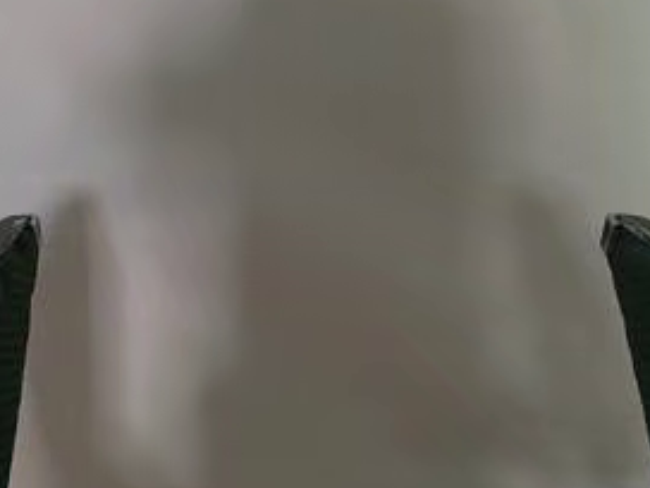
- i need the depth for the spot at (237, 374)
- approx. 15.2 cm
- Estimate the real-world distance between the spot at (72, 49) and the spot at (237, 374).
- approx. 5.6 cm
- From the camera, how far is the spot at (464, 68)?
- approx. 16.1 cm
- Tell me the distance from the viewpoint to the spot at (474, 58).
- approx. 16.1 cm
